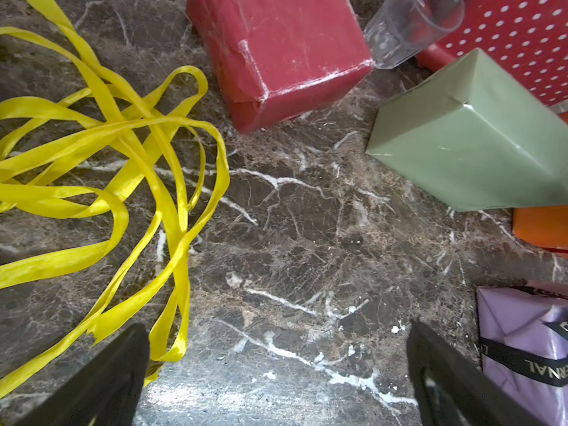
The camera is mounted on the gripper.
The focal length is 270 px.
Looking through the camera, the yellow ribbons near (22, 269) is about 20 cm away.
The TCP must translate sideways to align with the yellow ribbons near (22, 269), by 19 cm to the left.
